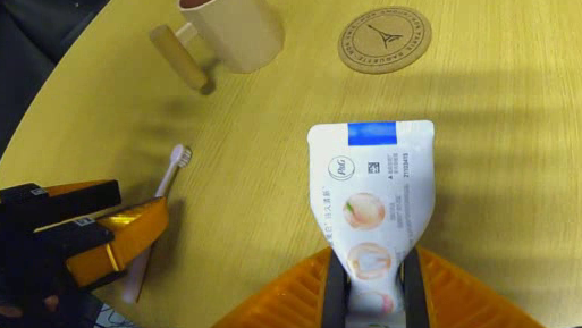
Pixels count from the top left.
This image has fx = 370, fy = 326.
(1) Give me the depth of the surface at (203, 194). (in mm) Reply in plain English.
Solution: I'd estimate 333 mm.
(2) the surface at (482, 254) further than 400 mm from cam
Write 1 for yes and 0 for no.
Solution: 0
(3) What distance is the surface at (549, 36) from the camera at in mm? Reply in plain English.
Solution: It's about 242 mm away.
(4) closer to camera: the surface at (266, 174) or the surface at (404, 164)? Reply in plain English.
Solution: The surface at (404, 164) is closest.
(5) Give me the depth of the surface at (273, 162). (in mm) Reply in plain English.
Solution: Approximately 316 mm.
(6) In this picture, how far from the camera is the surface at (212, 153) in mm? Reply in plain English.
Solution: 352 mm or so.
